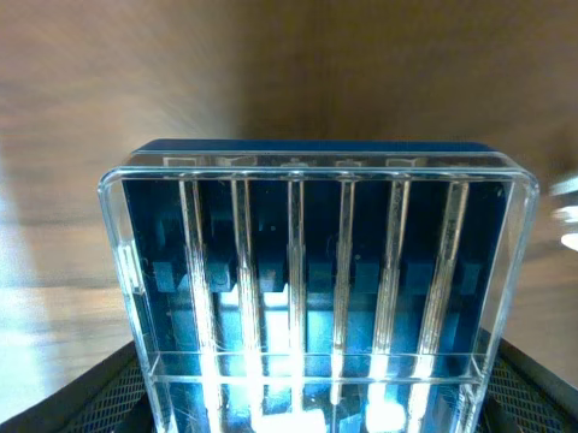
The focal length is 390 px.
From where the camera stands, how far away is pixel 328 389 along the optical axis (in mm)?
74

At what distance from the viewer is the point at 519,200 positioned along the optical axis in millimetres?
59

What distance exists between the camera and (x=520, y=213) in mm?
60

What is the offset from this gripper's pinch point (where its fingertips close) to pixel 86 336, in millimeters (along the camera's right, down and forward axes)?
(-83, 11, 59)

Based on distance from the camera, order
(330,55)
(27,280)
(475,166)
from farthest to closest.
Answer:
1. (27,280)
2. (330,55)
3. (475,166)

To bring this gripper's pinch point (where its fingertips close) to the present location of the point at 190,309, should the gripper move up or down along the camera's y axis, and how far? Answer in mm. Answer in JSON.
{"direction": "up", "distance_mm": 18}

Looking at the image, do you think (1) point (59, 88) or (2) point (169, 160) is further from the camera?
(1) point (59, 88)

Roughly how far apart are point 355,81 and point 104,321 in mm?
125

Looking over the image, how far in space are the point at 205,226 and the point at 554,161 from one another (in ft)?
0.37

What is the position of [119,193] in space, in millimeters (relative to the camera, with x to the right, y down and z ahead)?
(-26, -4, 62)

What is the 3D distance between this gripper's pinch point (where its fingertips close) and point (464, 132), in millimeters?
81

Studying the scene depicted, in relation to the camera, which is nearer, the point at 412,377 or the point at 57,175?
the point at 412,377

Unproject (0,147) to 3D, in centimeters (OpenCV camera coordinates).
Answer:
(-9.1, -2.2, 12.7)

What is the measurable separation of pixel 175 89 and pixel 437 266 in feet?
0.30

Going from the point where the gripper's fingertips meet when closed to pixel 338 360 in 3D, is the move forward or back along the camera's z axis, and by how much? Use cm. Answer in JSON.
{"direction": "back", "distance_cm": 2.3}

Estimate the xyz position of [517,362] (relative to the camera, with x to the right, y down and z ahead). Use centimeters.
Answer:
(4.3, 2.7, 7.1)

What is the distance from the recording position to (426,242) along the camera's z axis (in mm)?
62

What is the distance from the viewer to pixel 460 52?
109mm

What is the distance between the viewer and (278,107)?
0.12 metres

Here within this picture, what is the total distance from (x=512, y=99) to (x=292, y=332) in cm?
9.7

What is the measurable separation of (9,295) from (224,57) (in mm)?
118

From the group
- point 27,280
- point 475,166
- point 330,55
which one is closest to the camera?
point 475,166

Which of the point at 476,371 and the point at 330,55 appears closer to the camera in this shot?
the point at 476,371

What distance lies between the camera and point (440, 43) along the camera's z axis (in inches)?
4.28

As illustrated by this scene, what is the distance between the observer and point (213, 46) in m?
0.11

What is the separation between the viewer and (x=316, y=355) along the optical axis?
72mm
